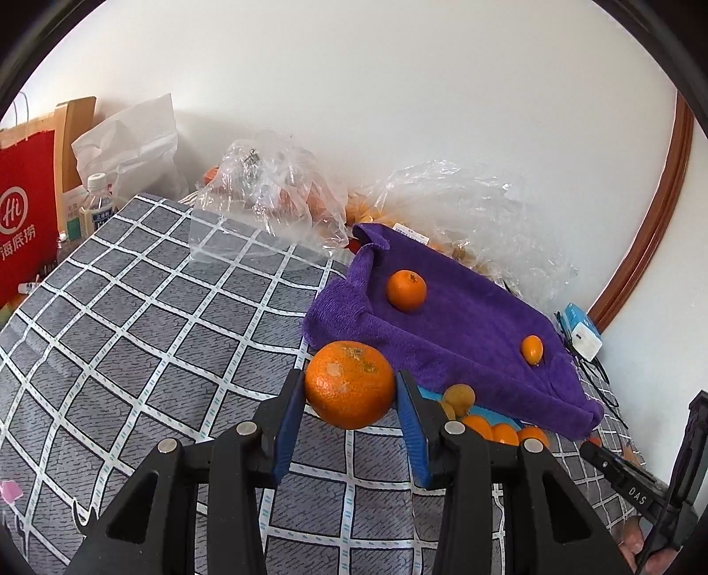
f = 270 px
How far does point (394, 474) lie from the point of view of this shot? Tell me briefly.

The depth of point (394, 474) is 143 mm.

Which has more distance from the camera: point (355, 379) or point (493, 341)? Tell me briefly.

Given point (493, 341) and point (355, 379), the farther one from the lens is point (493, 341).

Where along the depth axis is point (502, 166), counting from the camera? Tell me briefly.

From the viewpoint of this photo, point (502, 166) is 400 mm away.

is point (542, 115) closer than 700 mm to the camera
True or false?

true

I want to know how far point (545, 204) is from the camera. Tell me briefly.

From the viewpoint of this photo, point (545, 204) is 426 mm away.

What's the camera's distance to point (466, 520)? Tell me briefly.

Point (466, 520) is at a depth of 42 mm.

